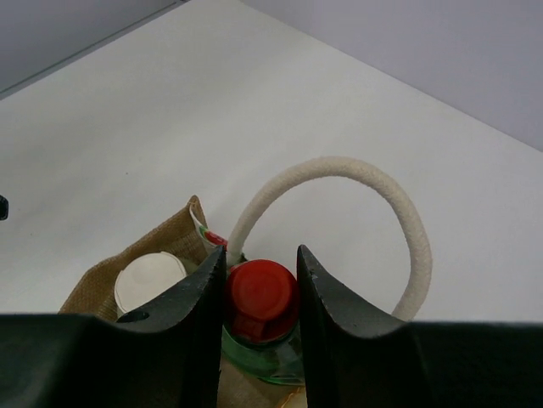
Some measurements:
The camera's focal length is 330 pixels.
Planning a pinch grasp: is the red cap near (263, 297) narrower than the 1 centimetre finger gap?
no
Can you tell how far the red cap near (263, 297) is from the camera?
Maybe 0.116 metres.
